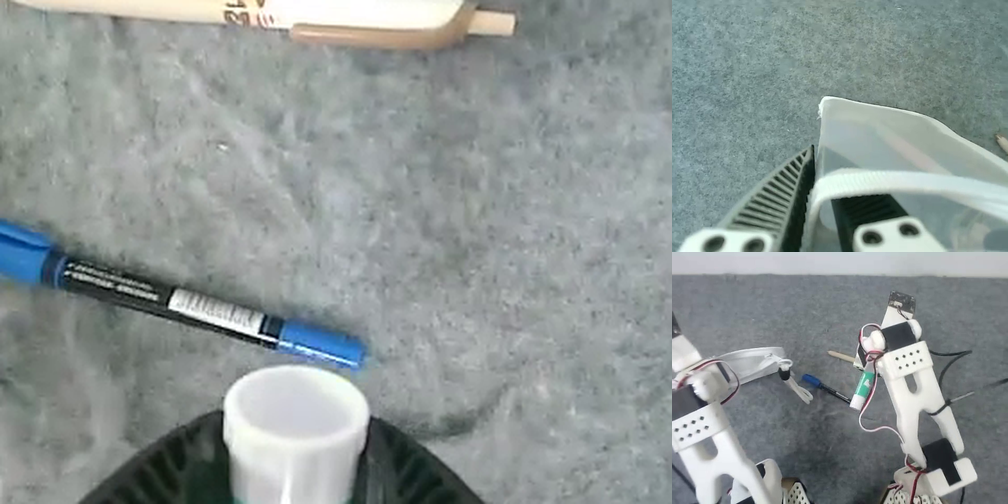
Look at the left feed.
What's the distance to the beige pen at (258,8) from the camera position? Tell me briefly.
About 22.3 cm.
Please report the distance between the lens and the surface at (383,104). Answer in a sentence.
It's about 23.2 cm away.
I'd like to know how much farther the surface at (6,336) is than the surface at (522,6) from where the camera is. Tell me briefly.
4.4 cm behind.
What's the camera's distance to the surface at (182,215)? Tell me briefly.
Estimated at 24.8 cm.
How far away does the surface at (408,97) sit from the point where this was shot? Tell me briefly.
Roughly 23.1 cm.
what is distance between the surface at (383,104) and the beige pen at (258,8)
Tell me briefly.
Around 4.3 cm, point to point.
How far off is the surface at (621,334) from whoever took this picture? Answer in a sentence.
I'd estimate 23.3 cm.
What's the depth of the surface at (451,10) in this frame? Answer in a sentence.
It's 21.7 cm away.
